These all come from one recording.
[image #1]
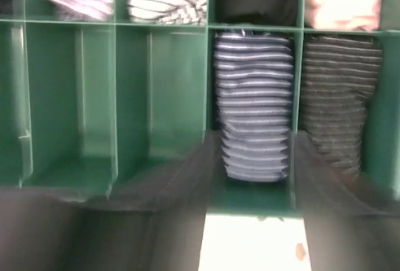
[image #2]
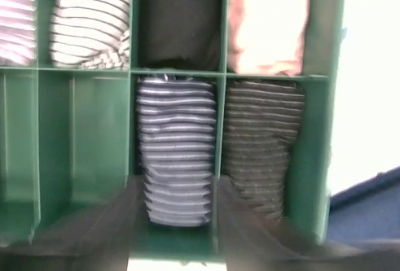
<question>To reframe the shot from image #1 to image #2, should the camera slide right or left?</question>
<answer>right</answer>
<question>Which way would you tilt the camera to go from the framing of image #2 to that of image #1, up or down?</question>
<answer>down</answer>
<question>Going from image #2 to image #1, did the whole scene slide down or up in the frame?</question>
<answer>up</answer>
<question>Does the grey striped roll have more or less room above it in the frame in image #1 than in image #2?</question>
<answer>less</answer>
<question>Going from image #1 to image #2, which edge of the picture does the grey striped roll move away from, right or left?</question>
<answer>right</answer>
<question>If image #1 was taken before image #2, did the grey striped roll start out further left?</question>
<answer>no</answer>
